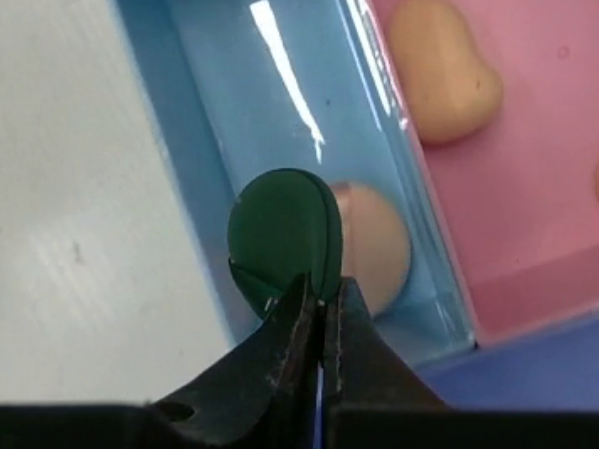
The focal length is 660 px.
The actual distance between pixel (x=14, y=61) and pixel (x=31, y=42) is close to 1 centimetre.
Pixel (x=313, y=34) appears at a camera distance of 27 centimetres.
From the lens, pixel (x=14, y=61) is about 28 centimetres away.
The estimated depth of pixel (x=288, y=0) from the camera is 27 centimetres.
From pixel (x=524, y=382) to pixel (x=313, y=34) it is 17 centimetres.
From the lens, pixel (x=31, y=42) is about 28 centimetres away.
distance from pixel (x=333, y=283) to pixel (x=288, y=0) is roughly 17 centimetres
